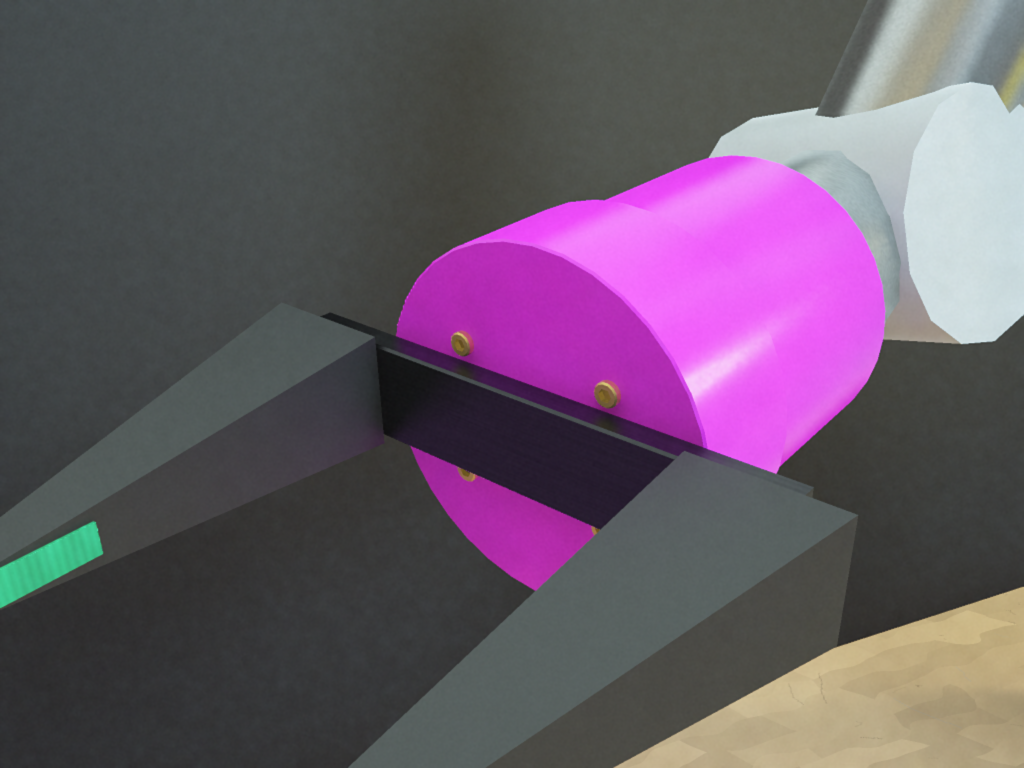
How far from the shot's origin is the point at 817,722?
0.358 meters

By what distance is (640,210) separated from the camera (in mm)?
196

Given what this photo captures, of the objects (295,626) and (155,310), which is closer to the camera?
(155,310)

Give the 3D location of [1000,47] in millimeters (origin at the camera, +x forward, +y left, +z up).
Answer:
(267, -126, 87)

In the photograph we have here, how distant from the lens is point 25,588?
16.2 centimetres

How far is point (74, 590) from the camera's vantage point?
1.327 ft

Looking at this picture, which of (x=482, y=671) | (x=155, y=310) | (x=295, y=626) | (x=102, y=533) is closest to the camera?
(x=482, y=671)

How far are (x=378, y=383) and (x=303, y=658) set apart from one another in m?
0.283

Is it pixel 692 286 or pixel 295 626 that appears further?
pixel 295 626

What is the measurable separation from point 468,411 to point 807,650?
7.6cm

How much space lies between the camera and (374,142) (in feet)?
1.500

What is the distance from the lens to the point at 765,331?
0.188 metres

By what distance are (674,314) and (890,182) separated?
0.113 metres

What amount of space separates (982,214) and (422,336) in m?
0.159

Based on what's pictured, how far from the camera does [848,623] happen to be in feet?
2.188

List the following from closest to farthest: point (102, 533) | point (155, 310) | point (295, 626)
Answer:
point (102, 533) < point (155, 310) < point (295, 626)

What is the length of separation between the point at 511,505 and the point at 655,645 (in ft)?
0.262

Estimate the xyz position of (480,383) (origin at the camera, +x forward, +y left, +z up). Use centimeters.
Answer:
(19.4, 0.6, 0.0)

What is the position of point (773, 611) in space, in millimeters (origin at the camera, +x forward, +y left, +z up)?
(146, -37, -32)

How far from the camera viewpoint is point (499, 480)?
20.0 cm

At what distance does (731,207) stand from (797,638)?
9.3 cm

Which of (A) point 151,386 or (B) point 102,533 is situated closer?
(B) point 102,533

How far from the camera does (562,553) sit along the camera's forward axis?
205 millimetres
